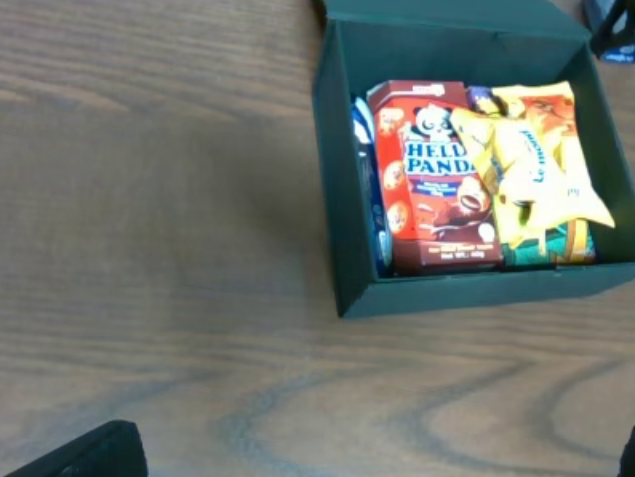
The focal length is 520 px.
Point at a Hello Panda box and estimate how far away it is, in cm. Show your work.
Location: (435, 196)
Edge pixels: (382, 184), (475, 169)
Size in the image = sqrt((475 - 382)**2 + (184 - 169)**2) = 94 px
True size ~ 6.5 cm
Depth = focal length * true size / size in the image = 520 * 6.5 / 94 = 36.0 cm
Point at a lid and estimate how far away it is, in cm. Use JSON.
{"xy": [461, 2], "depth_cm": 38.7}
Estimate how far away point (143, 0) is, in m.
0.391
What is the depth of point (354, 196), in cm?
30.6
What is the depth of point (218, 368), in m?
0.321
